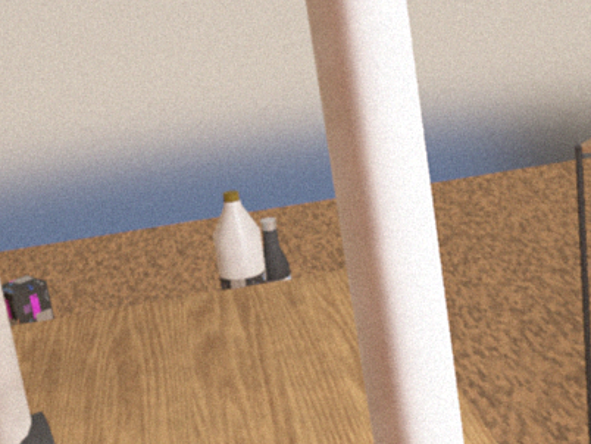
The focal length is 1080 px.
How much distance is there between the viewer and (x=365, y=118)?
0.764 meters

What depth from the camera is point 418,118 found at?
2.578 feet

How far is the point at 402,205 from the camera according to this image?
78.2 cm

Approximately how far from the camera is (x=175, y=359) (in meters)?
1.611

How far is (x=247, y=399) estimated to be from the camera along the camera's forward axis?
4.763 ft

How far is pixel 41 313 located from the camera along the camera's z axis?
1993 mm

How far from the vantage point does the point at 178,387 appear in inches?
59.67
